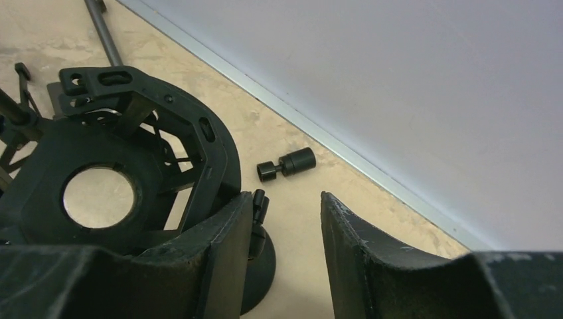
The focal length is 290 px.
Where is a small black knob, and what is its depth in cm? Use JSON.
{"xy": [287, 163], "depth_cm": 35.0}
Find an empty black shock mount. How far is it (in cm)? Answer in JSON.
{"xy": [100, 192], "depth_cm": 30.7}
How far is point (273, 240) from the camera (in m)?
0.334
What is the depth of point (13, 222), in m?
0.112
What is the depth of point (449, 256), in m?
0.385
